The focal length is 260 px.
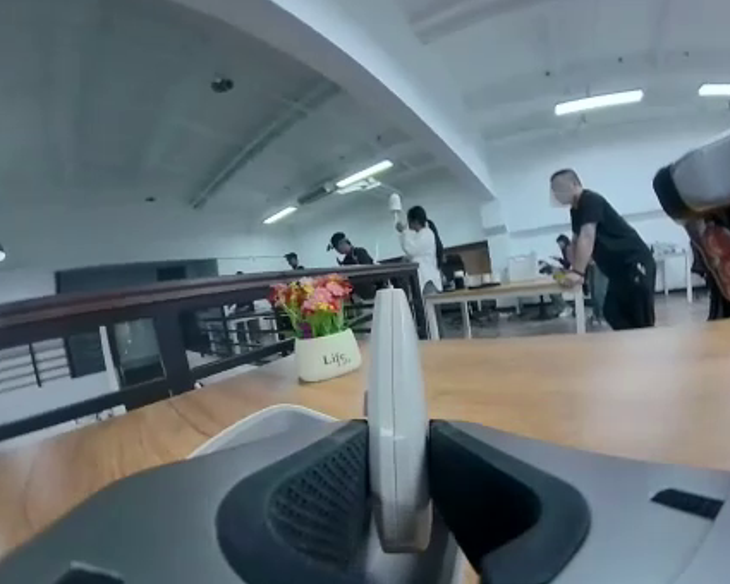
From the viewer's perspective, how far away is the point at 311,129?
12.437 ft

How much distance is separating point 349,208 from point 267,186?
1.909 m

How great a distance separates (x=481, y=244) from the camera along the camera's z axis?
504.2cm

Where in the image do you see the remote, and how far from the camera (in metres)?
[397, 411], 0.093 metres

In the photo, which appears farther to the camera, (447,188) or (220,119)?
(447,188)

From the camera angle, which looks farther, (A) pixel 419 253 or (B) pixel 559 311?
(B) pixel 559 311

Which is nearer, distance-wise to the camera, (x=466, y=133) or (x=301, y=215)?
(x=466, y=133)

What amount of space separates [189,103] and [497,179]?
17.223ft

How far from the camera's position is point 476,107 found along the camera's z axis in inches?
138.93

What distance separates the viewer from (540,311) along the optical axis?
381.8cm

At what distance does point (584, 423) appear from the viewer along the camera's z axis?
18.2cm

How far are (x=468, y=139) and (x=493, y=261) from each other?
2.519 m

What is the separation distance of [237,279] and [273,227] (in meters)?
6.146

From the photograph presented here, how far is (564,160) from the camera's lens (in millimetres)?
3737

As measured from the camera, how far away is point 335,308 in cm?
45.6

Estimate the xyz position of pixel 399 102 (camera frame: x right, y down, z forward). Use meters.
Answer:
(0.220, -1.420, 1.675)

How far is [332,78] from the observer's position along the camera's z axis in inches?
54.29

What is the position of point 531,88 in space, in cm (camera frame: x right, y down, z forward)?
(249.1, -324.5, 293.1)
